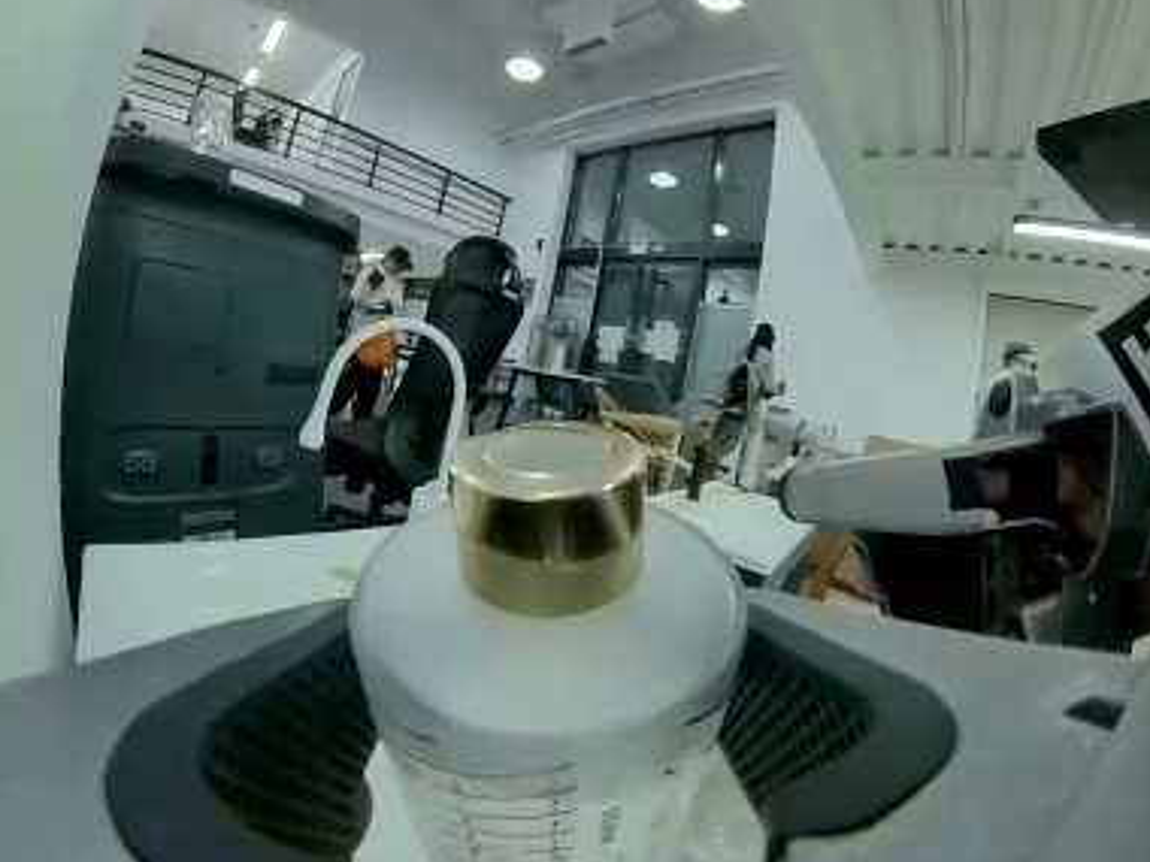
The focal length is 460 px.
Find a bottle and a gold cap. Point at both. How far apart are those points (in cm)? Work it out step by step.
Bottle: at (543, 630), depth: about 7.5 cm
Gold cap: at (543, 497), depth: about 7.0 cm
Gap across the image: about 2.6 cm
Depth gap = 7.5 - 7.0 = 0.5 cm
Distance = sqrt(gap across the image^2 + depth gap^2) = sqrt(2.6^2 + 0.5^2) = 2.6 cm
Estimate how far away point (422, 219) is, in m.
6.151
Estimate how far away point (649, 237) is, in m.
5.900
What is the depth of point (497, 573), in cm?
7.5
